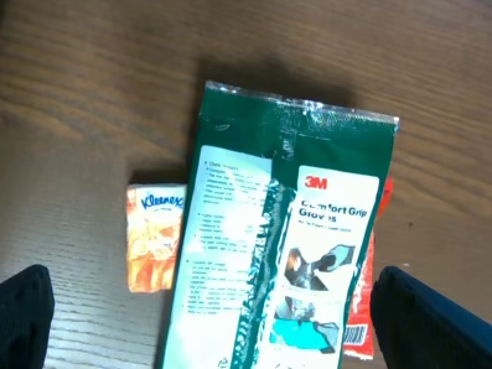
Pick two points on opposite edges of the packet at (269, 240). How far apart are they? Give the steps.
Actual size ≈ 13.3 cm
Edges: (184, 224), (363, 258)
Size in pixels = √((363 − 184)² + (258 − 224)²) = 182 px
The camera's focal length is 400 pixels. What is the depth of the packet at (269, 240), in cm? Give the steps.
Distance = focal length × actual size / size in pixels = 400 × 13.3 / 182 = 29.2 cm
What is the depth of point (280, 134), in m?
0.283
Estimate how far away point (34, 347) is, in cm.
9.1
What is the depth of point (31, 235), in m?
0.293
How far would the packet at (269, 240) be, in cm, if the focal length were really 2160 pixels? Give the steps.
Distance = focal length × actual size / size in pixels = 2160 × 13.3 / 182 = 157.8 cm
